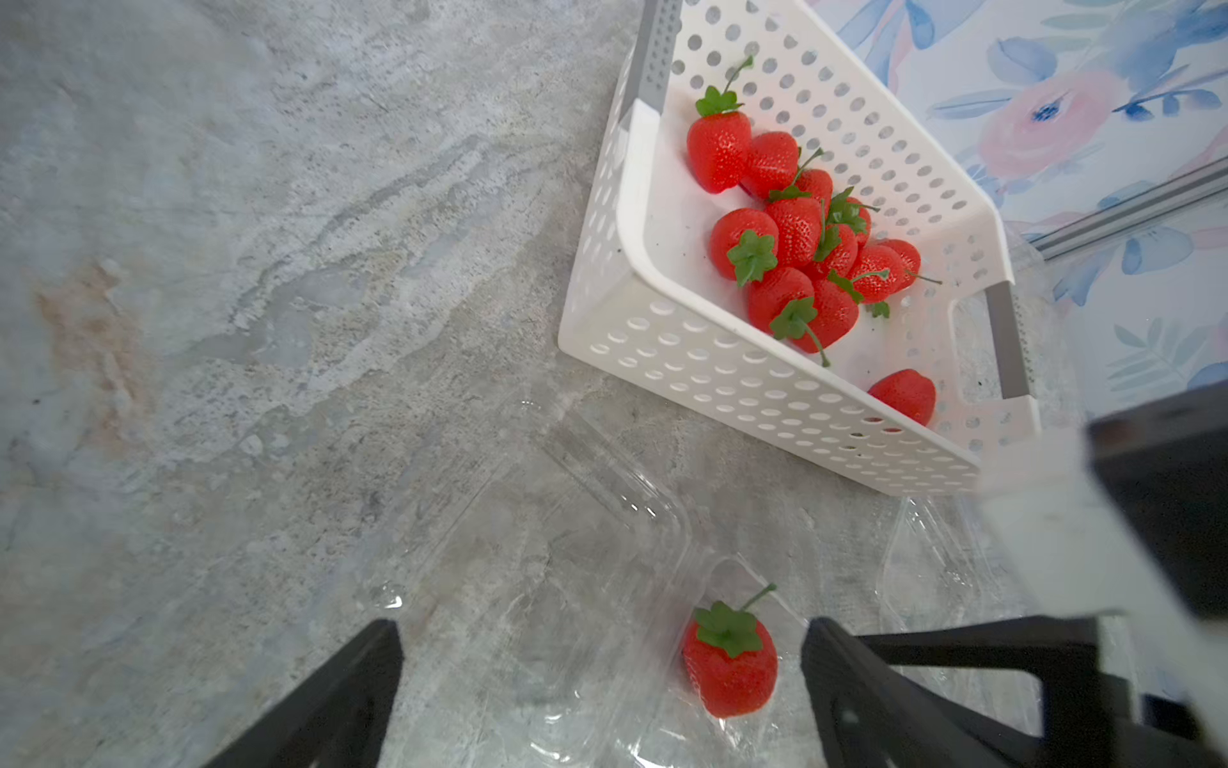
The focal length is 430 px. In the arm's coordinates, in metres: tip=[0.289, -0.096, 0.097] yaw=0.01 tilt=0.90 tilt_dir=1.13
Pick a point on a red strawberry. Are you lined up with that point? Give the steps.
Red strawberry: pixel (731, 660)
Going straight down, the gripper lands at: (499, 595)
Error right in the picture ≈ 0.092 m
Error up in the picture ≈ -0.026 m
Picture right, in the arm's axes = (cos(yaw), sin(yaw)) = (cos(0.01), sin(0.01)) = (1.000, 0.010)
Picture up, in the arm's axes = (-sin(yaw), cos(yaw)) = (-0.010, 1.000)
Move = error right × picture right + error up × picture up = 0.092 × (1.000, 0.010) + (-0.026) × (-0.010, 1.000) = (0.092, -0.025) m
Target = tip + move = (0.289, -0.096) + (0.092, -0.025) = (0.381, -0.121) m
Length of the move = √(0.092² + (-0.025)²) = 0.095 m
Lined up (within 0.02 m)? 0.095 ≥ 0.02, so no
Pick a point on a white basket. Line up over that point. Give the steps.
White basket: pixel (654, 313)
Going straight down, the gripper lands at: (499, 595)
Error right in the picture ≈ 0.028 m
Error up in the picture ≈ 0.088 m
Picture right, in the arm's axes = (cos(yaw), sin(yaw)) = (cos(0.01), sin(0.01)) = (1.000, 0.010)
Picture up, in the arm's axes = (-sin(yaw), cos(yaw)) = (-0.010, 1.000)
Move = error right × picture right + error up × picture up = 0.028 × (1.000, 0.010) + 0.088 × (-0.010, 1.000) = (0.027, 0.088) m
Target = tip + move = (0.289, -0.096) + (0.027, 0.088) = (0.316, -0.008) m
Length of the move = √(0.027² + 0.088²) = 0.092 m
Lined up before moving (within 0.02 m)? 0.092 ≥ 0.02, so no
